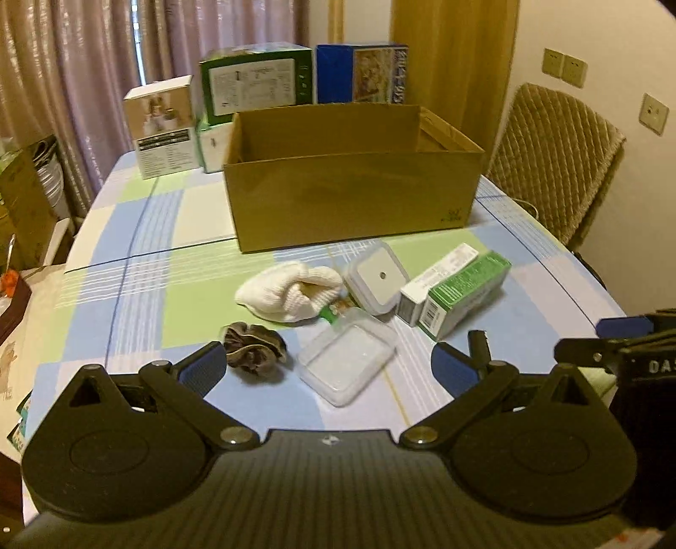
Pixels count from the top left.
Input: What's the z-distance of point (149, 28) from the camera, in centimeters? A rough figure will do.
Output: That's 89 centimeters.
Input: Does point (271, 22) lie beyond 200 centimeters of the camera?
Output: no
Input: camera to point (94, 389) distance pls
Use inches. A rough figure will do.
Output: I'd say 3 inches.
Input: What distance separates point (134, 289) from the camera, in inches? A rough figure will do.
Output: The depth is 14 inches.
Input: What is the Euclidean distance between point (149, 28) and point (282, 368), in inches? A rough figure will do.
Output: Around 59 inches, point to point.
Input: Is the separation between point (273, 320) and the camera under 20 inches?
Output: yes
